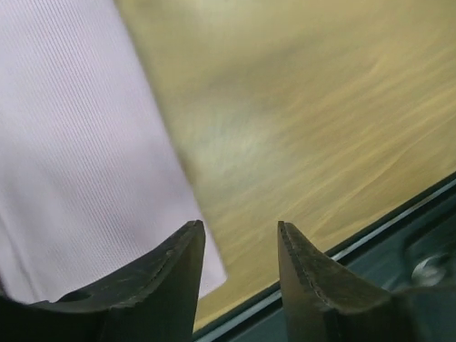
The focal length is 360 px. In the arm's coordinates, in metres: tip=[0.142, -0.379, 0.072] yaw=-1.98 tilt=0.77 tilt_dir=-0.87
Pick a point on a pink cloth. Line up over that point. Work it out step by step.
Pink cloth: at (74, 186)
Where the gripper would land: (198, 194)
Offset right in the picture: about -0.066 m
Offset up in the picture: about 0.011 m
Picture right, in the arm's axes = (cos(yaw), sin(yaw)) = (cos(-1.98), sin(-1.98)) = (-0.398, -0.917)
Picture up, in the arm's axes = (-sin(yaw), cos(yaw)) = (0.917, -0.398)
Move = offset right * picture right + offset up * picture up = -0.066 * (-0.398, -0.917) + 0.011 * (0.917, -0.398) = (0.036, 0.056) m
Goal = tip + move = (0.142, -0.379) + (0.036, 0.056) = (0.178, -0.323) m
Length of the move = sqrt(0.036^2 + 0.056^2) = 0.067 m
Lined up already (within 0.02 m)? 0.067 >= 0.02, so no
